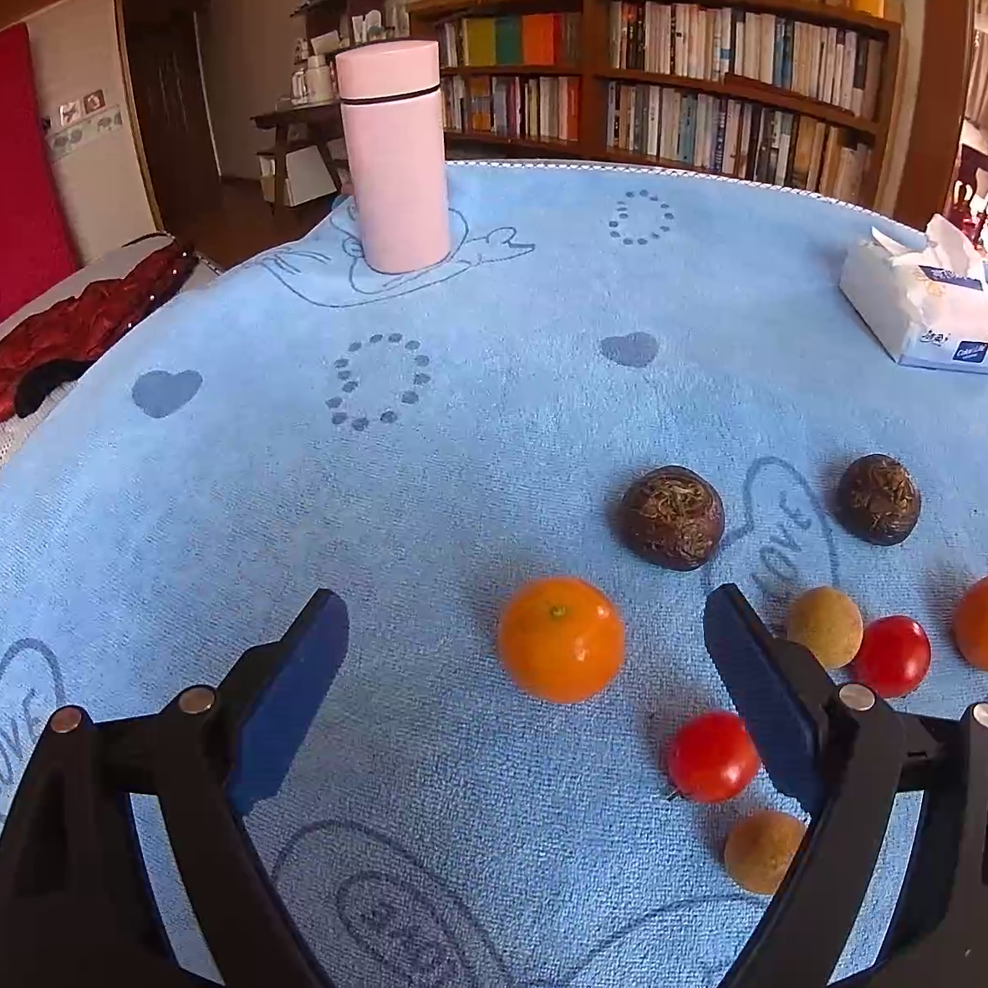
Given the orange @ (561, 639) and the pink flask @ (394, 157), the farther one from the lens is the pink flask.
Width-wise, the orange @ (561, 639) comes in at 3.5 centimeters.
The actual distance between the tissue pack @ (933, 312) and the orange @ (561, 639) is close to 29.4 centimeters.
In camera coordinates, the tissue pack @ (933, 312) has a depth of 23.2 centimeters.
